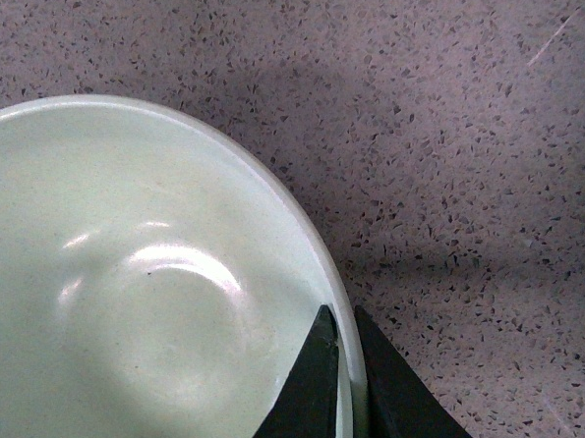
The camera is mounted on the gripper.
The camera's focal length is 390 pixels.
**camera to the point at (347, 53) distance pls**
around 0.144m

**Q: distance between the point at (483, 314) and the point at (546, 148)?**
around 0.061m

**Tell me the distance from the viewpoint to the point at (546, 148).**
around 0.132m

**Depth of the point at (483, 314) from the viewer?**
around 0.127m

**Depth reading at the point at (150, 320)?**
around 0.133m

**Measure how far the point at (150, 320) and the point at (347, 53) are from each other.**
around 0.118m

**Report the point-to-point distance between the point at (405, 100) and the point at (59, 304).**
around 0.141m

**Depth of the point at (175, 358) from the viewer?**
around 0.130m

